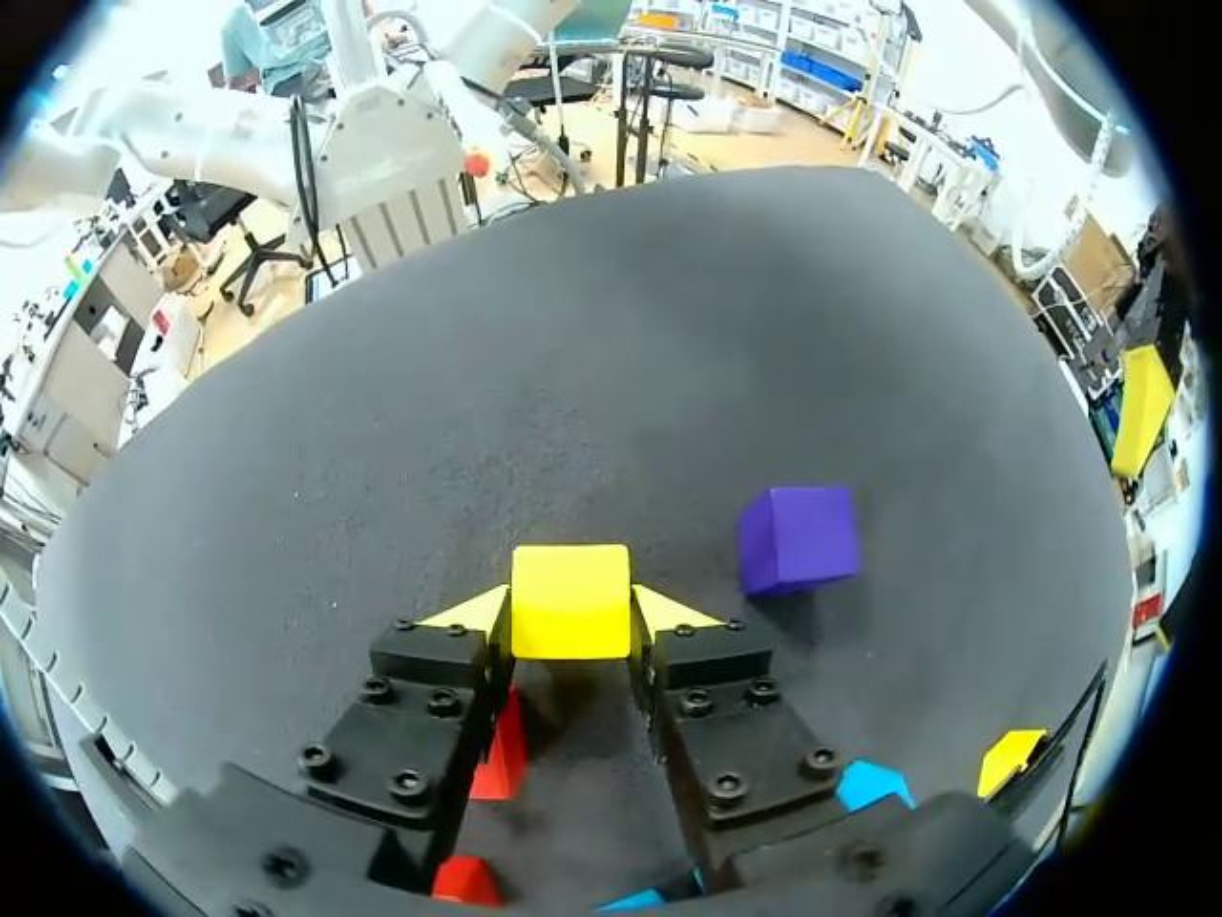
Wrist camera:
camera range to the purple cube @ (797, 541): 10.4 centimetres
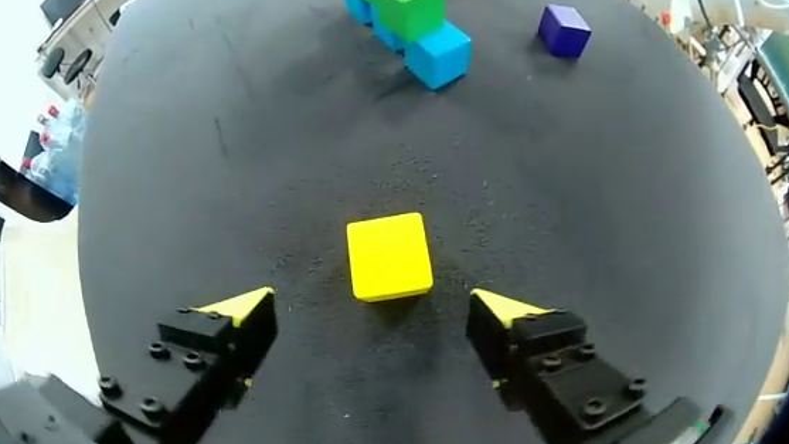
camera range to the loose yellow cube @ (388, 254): 11.3 centimetres
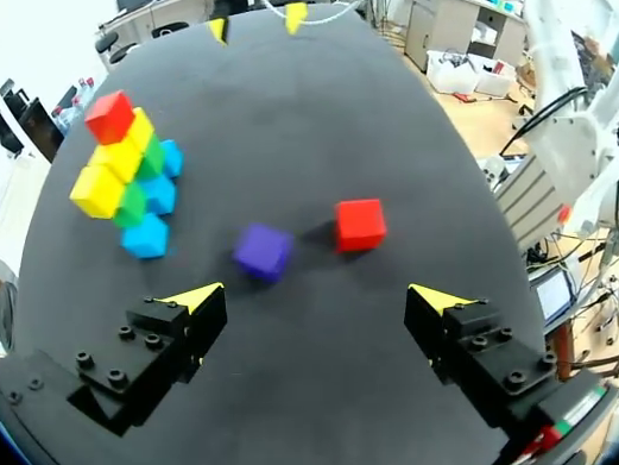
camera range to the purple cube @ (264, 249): 16.6 centimetres
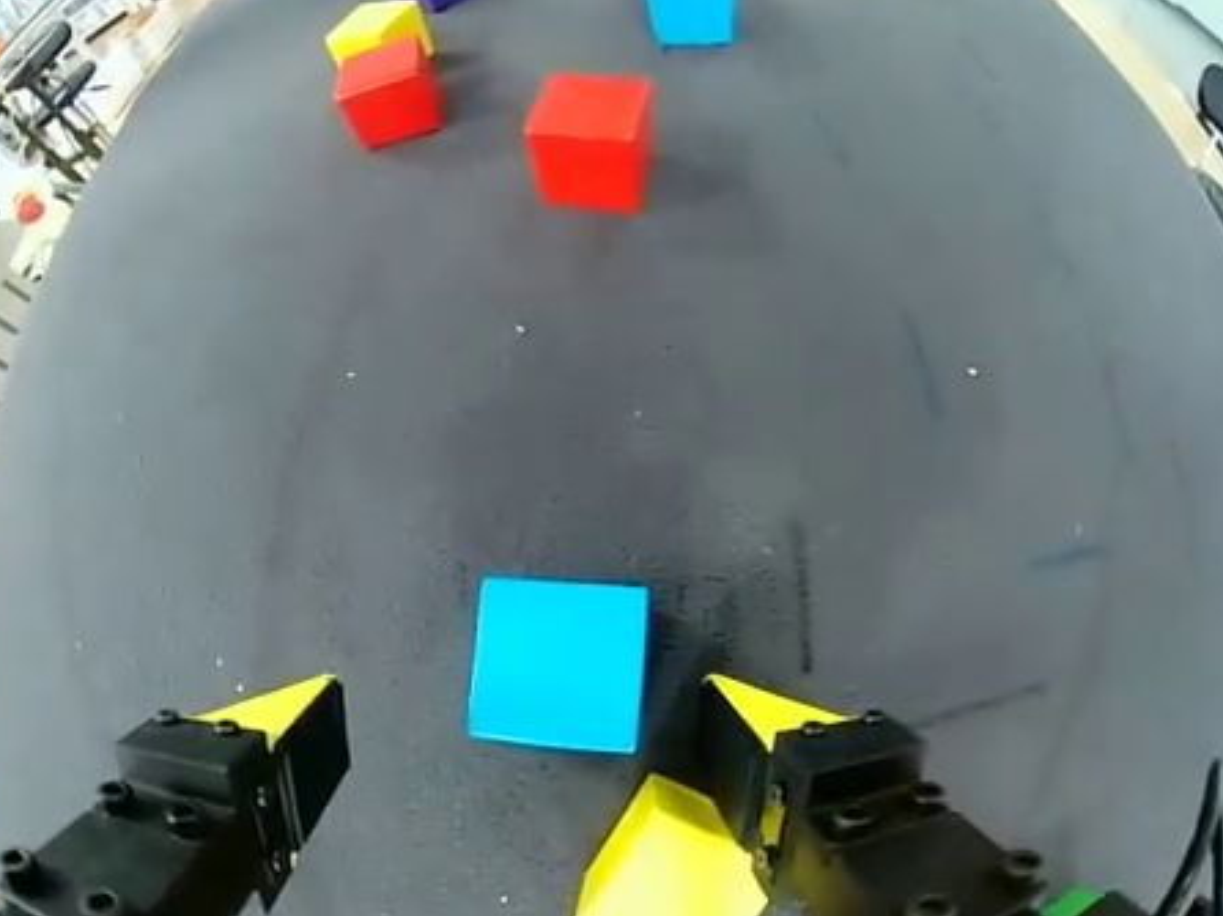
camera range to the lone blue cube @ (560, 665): 9.4 centimetres
